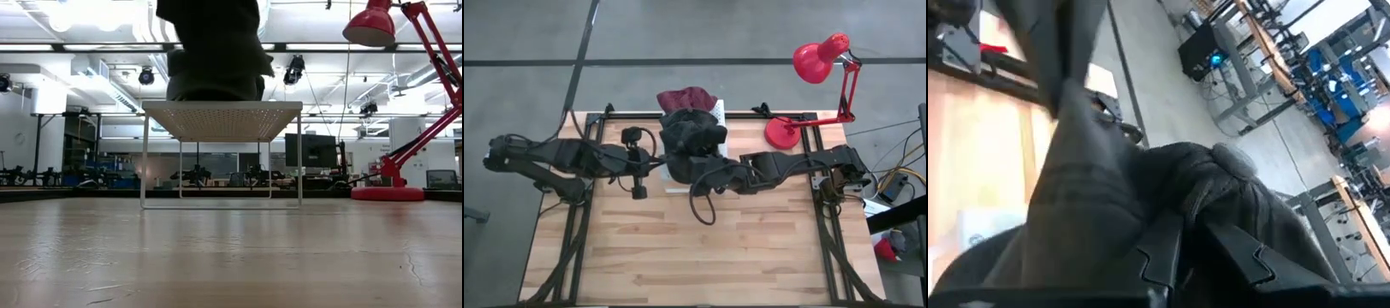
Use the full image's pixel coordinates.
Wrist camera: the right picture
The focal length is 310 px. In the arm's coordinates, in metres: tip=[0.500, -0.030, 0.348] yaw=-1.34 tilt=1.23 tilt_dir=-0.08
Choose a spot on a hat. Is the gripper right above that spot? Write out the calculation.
Hat: at (1067, 124)
Going straight down, the gripper lands at: (1196, 222)
Gap right in the picture ≈ -0.048 m
Gap up in the picture ≈ 0.033 m
Picture right, in the arm's axes = (cos(yaw), sin(yaw)) = (cos(-1.34), sin(-1.34)) = (0.229, -0.973)
Picture up, in the arm's axes = (-sin(yaw), cos(yaw)) = (0.973, 0.229)
Move = gap right × picture right + gap up × picture up = -0.048 × (0.229, -0.973) + 0.033 × (0.973, 0.229) = (0.021, 0.054) m
Target = tip + move = (0.500, -0.030) + (0.021, 0.054) = (0.521, 0.024) m
Distance to move = √(0.021² + 0.054²) = 0.058 m
Lined up (within 0.02 m)? 0.058 ≥ 0.02, so no
